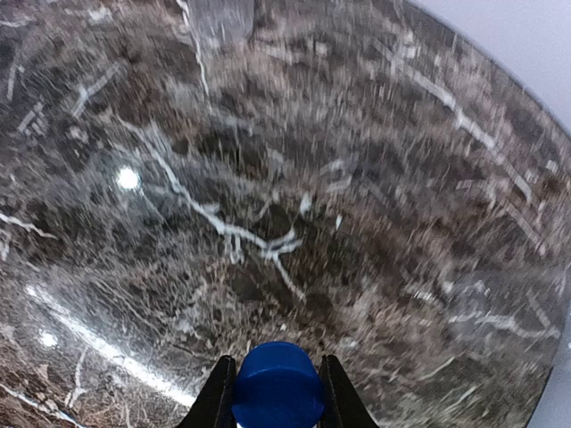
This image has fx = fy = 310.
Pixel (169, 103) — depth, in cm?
Along the camera's viewing axis, pixel (169, 103) is 25.1 cm out.
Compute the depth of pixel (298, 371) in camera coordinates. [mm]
The distance from the camera to pixel (298, 371) is 84 mm.
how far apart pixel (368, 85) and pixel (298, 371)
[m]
The Euclidean distance from pixel (368, 85) to pixel (298, 371) measures 0.274 m.
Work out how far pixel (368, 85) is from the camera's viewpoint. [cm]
The estimated depth of pixel (368, 85) from the camera is 27.6 cm.
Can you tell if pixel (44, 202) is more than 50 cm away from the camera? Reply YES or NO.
NO.
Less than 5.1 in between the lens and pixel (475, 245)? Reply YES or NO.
NO.
